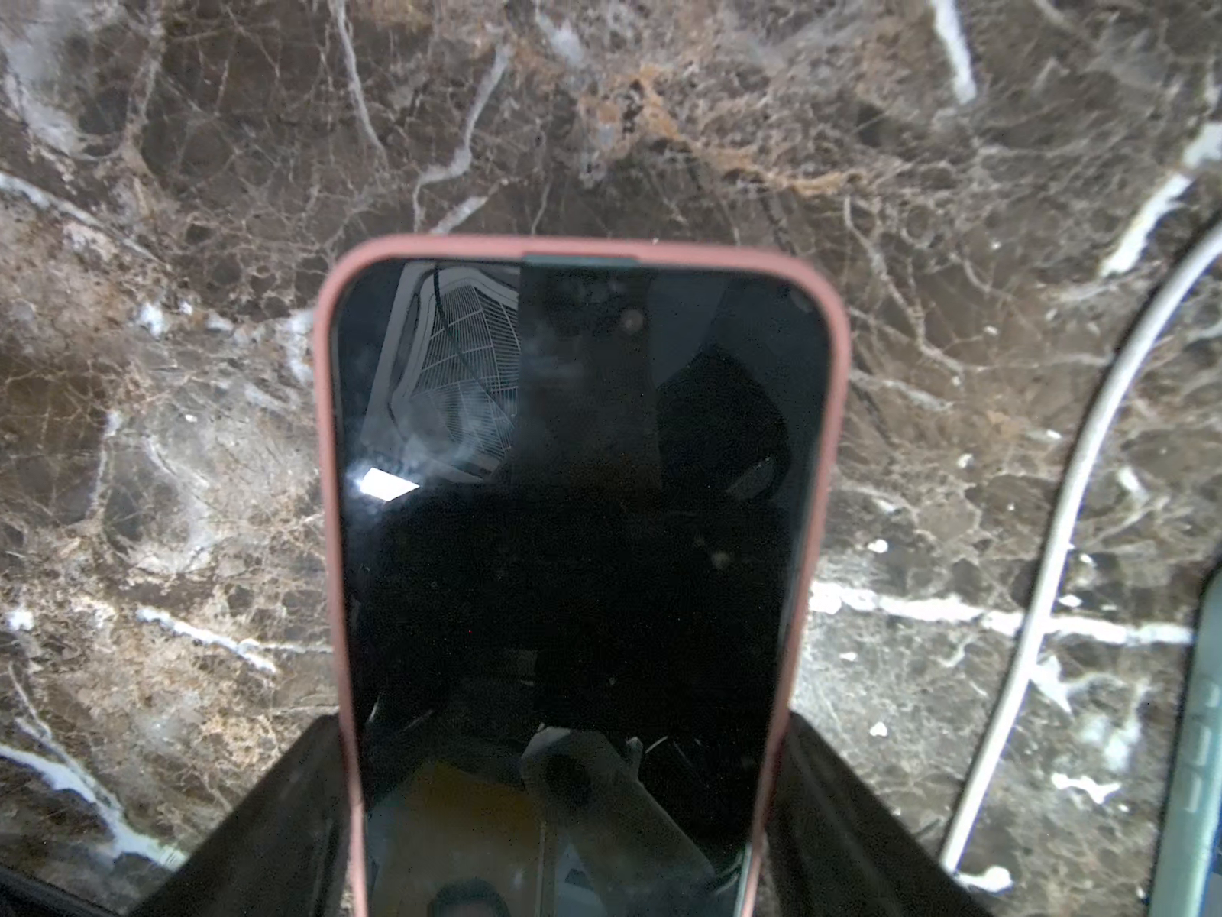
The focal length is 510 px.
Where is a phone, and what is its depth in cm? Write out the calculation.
Location: (557, 594)
Endpoints: (329, 576), (810, 576)
Size in pixels = 810 - 329 = 481 px
Physical size ≈ 8.2 cm
Distance = focal length × physical size / size in pixels = 510 × 8.2 / 481 = 8.7 cm
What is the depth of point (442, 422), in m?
0.084
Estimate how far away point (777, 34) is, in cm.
12.5
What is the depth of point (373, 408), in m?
0.084
